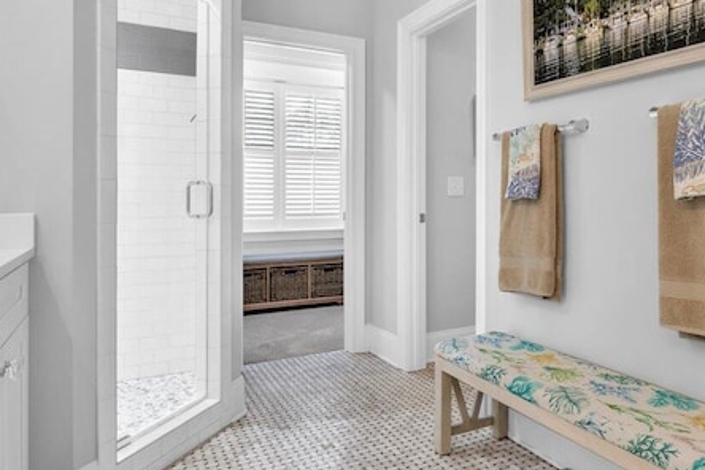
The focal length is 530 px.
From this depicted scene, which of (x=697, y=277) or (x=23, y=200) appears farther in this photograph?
(x=23, y=200)

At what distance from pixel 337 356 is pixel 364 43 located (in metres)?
2.22

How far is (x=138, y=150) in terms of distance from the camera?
310 cm

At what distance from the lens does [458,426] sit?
240 cm

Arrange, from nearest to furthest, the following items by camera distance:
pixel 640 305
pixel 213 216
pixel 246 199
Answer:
1. pixel 640 305
2. pixel 213 216
3. pixel 246 199

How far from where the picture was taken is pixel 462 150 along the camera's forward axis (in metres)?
3.57

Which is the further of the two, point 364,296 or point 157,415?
point 364,296

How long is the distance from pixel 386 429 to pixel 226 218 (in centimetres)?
128

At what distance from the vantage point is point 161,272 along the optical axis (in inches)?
125

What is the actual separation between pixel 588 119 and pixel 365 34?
221 centimetres

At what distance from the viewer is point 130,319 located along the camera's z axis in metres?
3.13

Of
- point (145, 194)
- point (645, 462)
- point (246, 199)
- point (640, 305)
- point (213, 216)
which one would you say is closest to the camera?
point (645, 462)

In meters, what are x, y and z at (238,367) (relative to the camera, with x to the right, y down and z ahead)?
(-0.58, 0.69, 2.88)

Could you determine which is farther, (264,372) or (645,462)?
(264,372)

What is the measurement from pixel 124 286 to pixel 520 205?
7.19ft

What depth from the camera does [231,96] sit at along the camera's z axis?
2.70 meters

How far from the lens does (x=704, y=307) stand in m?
1.45

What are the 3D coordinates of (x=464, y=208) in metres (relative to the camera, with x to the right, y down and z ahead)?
(0.78, -0.18, 3.60)

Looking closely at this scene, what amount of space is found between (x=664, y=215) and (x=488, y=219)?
1021 millimetres

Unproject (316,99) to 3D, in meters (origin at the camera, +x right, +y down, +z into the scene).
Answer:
(-0.38, -1.51, 5.89)

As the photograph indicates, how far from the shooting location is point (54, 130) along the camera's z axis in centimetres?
187

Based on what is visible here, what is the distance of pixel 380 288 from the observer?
12.2 feet

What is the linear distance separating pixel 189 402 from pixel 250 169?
3.36 meters
